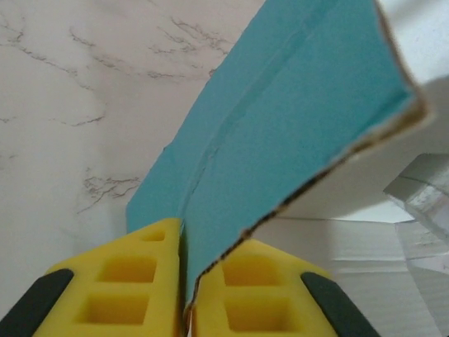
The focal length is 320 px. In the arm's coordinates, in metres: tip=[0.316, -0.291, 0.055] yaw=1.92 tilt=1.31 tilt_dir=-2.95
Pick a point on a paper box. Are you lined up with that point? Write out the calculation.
Paper box: pixel (294, 130)
Where the gripper would land if lowered vertically: (127, 285)
Gap right in the picture ≈ -0.011 m (as if seen from straight overhead; perspective puts the point's pixel right of the landing spot)
Gap up in the picture ≈ -0.007 m (as if seen from straight overhead; perspective puts the point's pixel above the landing spot)
Picture right, in the arm's axes = (cos(yaw), sin(yaw)) = (cos(1.92), sin(1.92)) = (-0.342, 0.940)
Picture up, in the arm's axes = (-sin(yaw), cos(yaw)) = (-0.940, -0.342)
Move = gap right * picture right + gap up * picture up = -0.011 * (-0.342, 0.940) + (-0.007) * (-0.940, -0.342) = (0.010, -0.008) m
Target = tip + move = (0.316, -0.291) + (0.010, -0.008) = (0.326, -0.299) m
Length of the move = sqrt(0.010^2 + (-0.008)^2) = 0.013 m
Lined up (within 0.02 m)? 0.013 < 0.02, so yes
